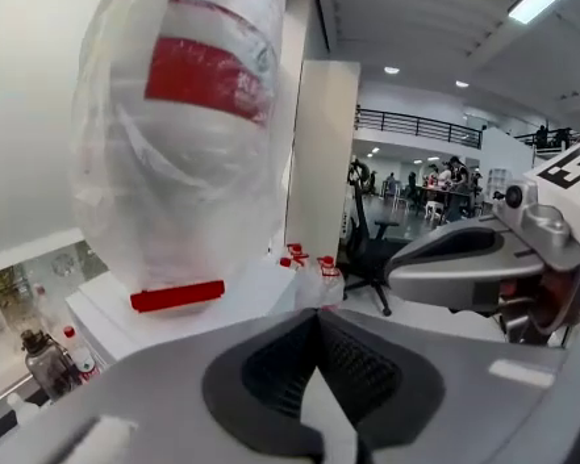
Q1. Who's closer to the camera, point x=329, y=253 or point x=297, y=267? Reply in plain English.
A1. Going with point x=297, y=267.

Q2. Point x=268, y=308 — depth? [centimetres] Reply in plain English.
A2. 27.0 centimeters or so.

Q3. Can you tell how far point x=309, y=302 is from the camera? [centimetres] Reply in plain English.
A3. Its depth is about 121.7 centimeters.

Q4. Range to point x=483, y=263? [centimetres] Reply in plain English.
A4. 9.0 centimeters, roughly.

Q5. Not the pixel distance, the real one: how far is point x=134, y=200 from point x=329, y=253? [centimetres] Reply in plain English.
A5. 136.9 centimeters or so.

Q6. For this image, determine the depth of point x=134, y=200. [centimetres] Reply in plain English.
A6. Depth: 15.3 centimeters.

